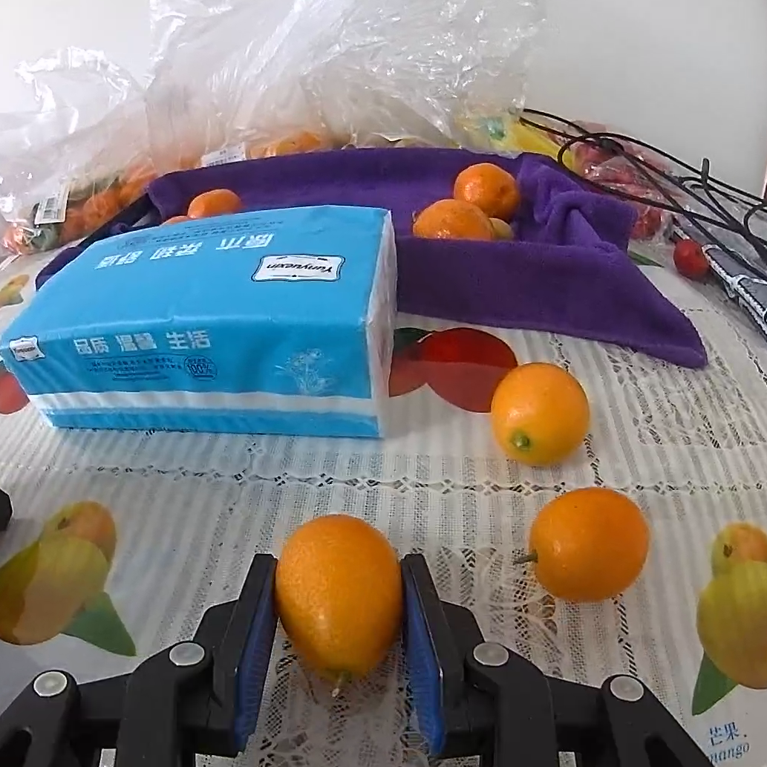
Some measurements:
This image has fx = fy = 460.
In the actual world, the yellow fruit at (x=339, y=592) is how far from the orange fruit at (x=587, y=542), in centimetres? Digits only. 6.2
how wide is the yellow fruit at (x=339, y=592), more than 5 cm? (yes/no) No.
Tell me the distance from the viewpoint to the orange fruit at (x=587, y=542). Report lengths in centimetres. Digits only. 10.1
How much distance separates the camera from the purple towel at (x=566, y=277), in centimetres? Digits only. 17.5
